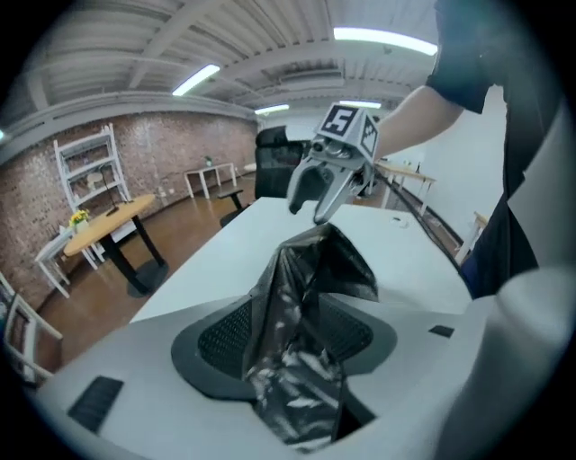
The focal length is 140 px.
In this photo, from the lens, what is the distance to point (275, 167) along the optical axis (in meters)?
1.08

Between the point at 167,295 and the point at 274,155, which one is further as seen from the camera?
the point at 274,155

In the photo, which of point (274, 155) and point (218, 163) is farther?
point (218, 163)

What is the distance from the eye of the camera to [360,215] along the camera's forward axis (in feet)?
1.32

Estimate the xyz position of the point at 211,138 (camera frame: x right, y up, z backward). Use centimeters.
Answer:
(-237.1, 284.7, -361.7)

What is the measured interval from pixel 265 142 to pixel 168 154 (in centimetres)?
328.5

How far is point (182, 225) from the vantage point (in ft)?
6.70

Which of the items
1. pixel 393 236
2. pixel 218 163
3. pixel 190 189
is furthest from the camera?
pixel 218 163

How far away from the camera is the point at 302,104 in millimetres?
4272

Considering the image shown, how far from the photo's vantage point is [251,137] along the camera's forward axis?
5.44 meters

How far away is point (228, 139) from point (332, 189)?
5586 mm

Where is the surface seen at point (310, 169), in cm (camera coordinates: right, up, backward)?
(4.6, 10.8, -24.0)

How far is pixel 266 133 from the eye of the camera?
98.8 cm

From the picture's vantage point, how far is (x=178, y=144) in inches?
105.06

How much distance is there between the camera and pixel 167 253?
4.684ft

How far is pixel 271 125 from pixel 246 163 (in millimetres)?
2036

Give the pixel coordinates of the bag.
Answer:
[301, 296]

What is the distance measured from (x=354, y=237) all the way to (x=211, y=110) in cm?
523.3
